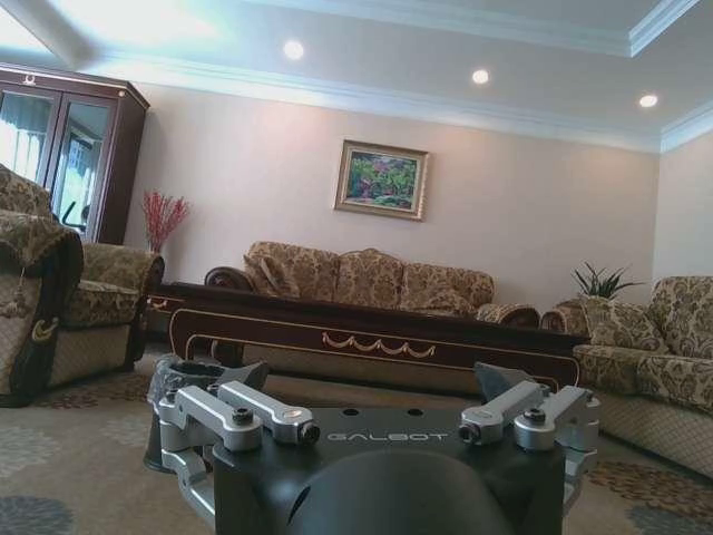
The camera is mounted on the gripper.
the painting at (381, 178)_width (metres) = 0.78
